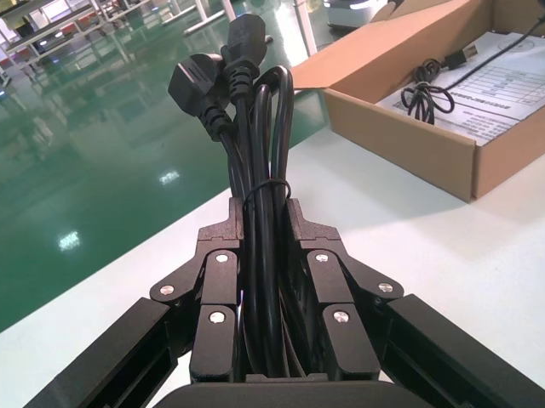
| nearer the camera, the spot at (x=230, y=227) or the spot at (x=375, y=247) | spot at (x=230, y=227) |
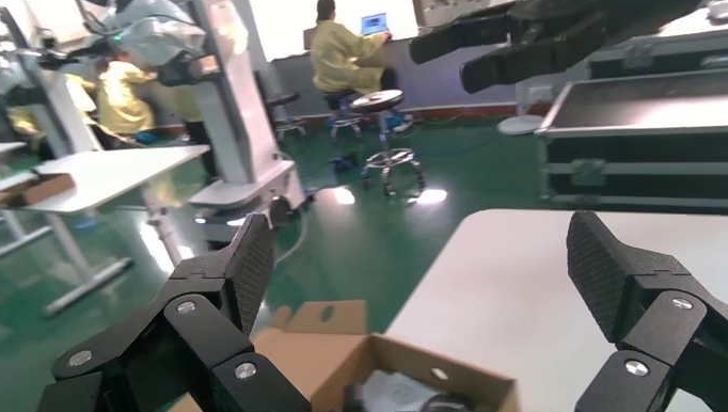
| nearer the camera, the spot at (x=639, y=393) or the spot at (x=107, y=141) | spot at (x=639, y=393) |
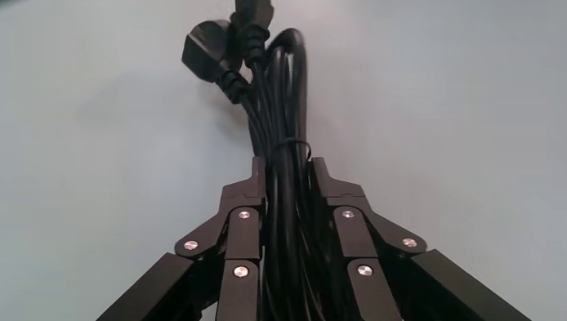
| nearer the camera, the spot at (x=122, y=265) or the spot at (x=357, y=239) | spot at (x=357, y=239) |
